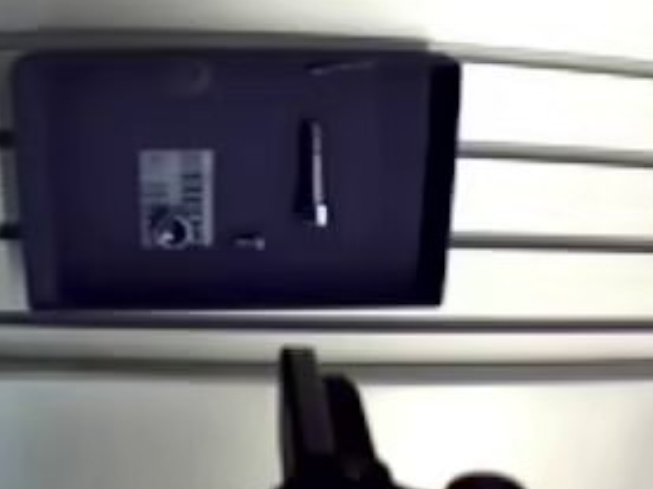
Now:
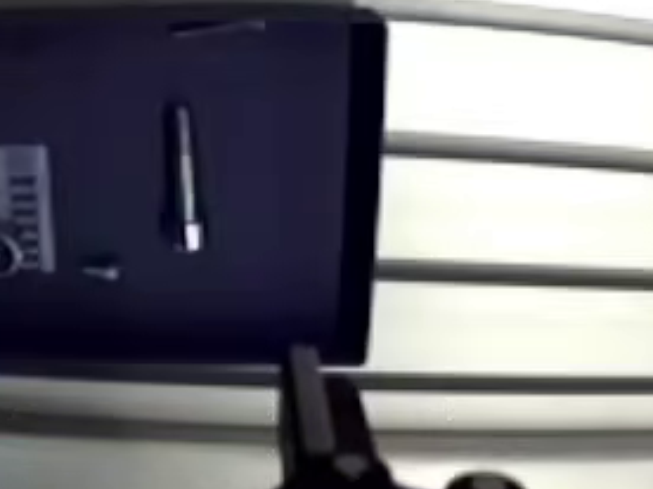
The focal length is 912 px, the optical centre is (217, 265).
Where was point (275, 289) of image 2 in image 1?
[374, 255]
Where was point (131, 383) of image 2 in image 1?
[260, 332]
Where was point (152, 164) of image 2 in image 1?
[290, 164]
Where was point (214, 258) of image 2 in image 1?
[333, 232]
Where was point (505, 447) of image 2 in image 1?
[532, 374]
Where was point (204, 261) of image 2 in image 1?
[326, 234]
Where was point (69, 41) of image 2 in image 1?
[232, 74]
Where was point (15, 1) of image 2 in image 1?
[188, 43]
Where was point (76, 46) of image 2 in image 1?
[238, 78]
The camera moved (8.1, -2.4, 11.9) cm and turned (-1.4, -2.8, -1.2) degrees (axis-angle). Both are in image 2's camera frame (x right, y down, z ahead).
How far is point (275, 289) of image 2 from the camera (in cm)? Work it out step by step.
Same point in image 1: (374, 255)
Lens distortion: small
With the camera's turn undone = (374, 255) rotated by (1.4, 2.8, 1.2) degrees = (421, 236)
Disparity in x = 421 - 275 = 146 px
Pixels from centre = 421 - 217 = 204 px
Depth = (focal length · move right - pixels from centre · move ahead) / disparity = (912 · 8.1 - 204 · 11.9) / 146 = (7387.2 - 2427.6) / 146 = 4959.6 / 146 = 34.0 cm
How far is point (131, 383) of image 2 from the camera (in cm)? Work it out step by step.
Same point in image 1: (260, 332)
Lens distortion: small
With the camera's turn undone = (260, 332) rotated by (1.4, 2.8, 1.2) degrees = (304, 311)
Disparity in x = 304 - 131 = 173 px
Pixels from centre = 304 - 217 = 87 px
Depth = (focal length · move right - pixels from centre · move ahead) / disparity = (912 · 8.1 - 87 · 11.9) / 173 = (7387.2 - 1035.3) / 173 = 6351.9 / 173 = 36.7 cm
